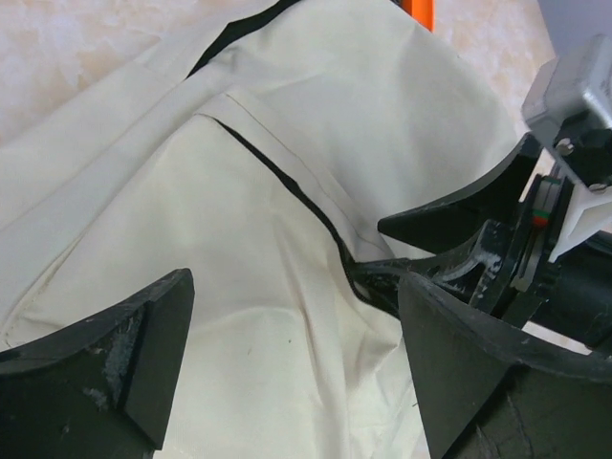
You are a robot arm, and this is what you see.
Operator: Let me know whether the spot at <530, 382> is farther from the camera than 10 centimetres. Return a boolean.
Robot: False
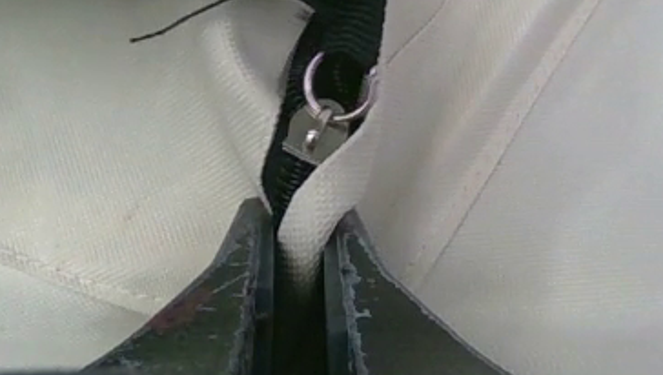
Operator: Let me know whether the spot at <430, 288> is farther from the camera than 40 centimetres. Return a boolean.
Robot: False
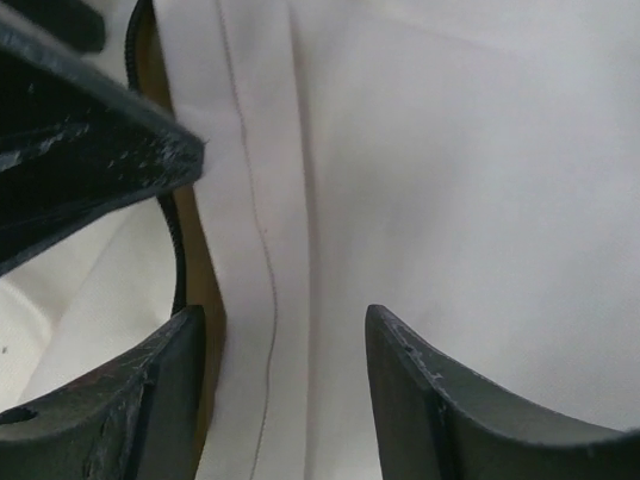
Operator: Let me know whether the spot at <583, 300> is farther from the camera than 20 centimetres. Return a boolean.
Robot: False
